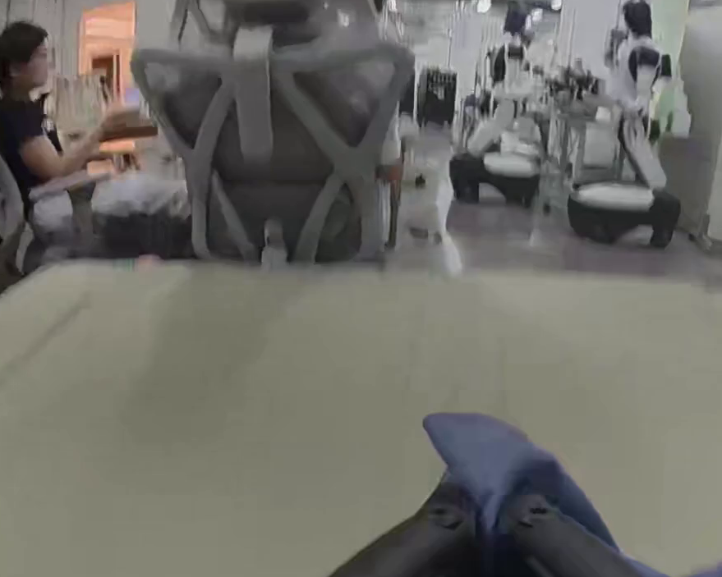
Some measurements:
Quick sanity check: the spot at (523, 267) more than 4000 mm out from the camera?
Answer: nope
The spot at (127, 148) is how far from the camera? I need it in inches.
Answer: 61.0 in
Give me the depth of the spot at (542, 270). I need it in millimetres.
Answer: 2191 mm
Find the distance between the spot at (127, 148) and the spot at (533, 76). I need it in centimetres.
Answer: 280.0 cm
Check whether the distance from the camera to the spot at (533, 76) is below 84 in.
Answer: nope
